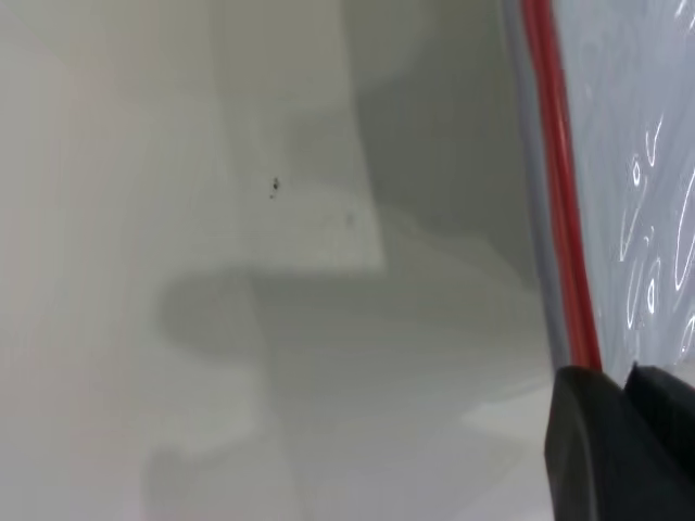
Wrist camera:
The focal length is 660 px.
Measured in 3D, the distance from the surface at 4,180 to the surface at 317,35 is 0.12 metres.
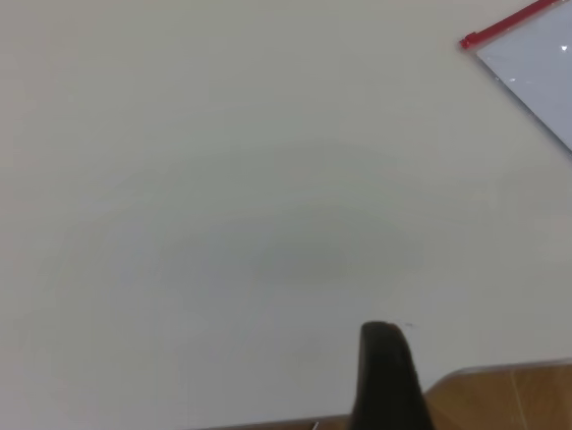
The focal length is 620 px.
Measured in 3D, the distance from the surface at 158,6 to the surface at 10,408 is 0.38 metres.
